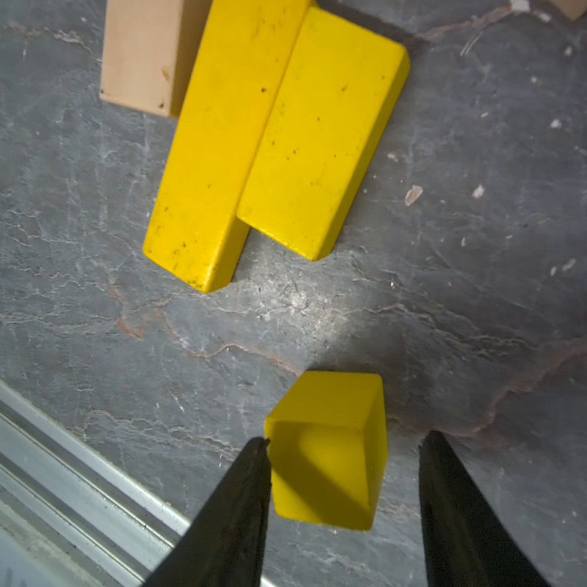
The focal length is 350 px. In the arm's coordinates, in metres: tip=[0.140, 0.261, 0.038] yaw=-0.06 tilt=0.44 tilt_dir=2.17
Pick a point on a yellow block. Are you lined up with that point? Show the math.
Yellow block: pixel (347, 70)
Spot straight below the gripper: (343, 464)
Offset right in the image: about -0.004 m
Offset up in the image: about 0.100 m
Image right, in the arm's axes = (cos(yaw), sin(yaw)) = (cos(-0.06), sin(-0.06)) = (0.998, -0.060)
Image up, in the arm's axes = (-sin(yaw), cos(yaw)) = (0.060, 0.998)
Move = offset right * image right + offset up * image up = -0.004 * (0.998, -0.060) + 0.100 * (0.060, 0.998) = (0.002, 0.100) m
Goal = tip + move = (0.140, 0.261) + (0.002, 0.100) = (0.142, 0.361) m
Distance to move = sqrt(0.002^2 + 0.100^2) = 0.100 m
Lined up (within 0.02 m)? 0.100 >= 0.02, so no
